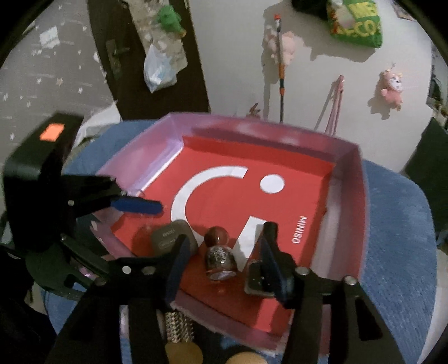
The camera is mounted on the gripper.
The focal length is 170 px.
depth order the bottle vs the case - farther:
case
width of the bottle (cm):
2.6
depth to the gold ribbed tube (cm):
11.4
